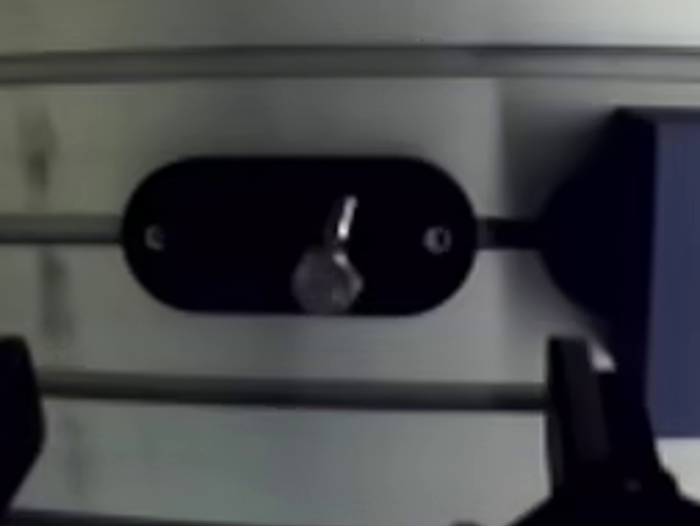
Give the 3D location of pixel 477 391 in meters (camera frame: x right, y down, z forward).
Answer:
(0.039, 0.039, 0.321)

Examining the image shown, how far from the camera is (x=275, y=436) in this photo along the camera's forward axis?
0.327 meters

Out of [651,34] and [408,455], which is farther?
[408,455]

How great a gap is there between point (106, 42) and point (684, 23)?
0.171 m

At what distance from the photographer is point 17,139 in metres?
0.320

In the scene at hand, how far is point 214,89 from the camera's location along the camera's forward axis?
0.309 meters

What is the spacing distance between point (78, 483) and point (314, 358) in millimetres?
93

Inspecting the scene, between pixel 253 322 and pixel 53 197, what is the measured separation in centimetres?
7.4

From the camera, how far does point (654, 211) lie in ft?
0.762

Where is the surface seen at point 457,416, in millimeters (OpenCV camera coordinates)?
(32, 46, 318)

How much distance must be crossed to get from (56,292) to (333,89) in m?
0.108

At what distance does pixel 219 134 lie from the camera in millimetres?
311

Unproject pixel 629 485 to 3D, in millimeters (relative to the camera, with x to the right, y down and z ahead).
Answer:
(33, 27, 121)

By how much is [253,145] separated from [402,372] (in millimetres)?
81

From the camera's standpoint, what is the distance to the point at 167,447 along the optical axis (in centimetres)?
33.3

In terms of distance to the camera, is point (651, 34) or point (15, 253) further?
point (15, 253)

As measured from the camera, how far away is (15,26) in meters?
0.313

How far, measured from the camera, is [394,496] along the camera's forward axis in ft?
1.070

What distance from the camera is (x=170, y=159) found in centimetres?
31.5

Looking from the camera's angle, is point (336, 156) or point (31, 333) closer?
point (336, 156)

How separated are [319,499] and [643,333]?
13.2cm
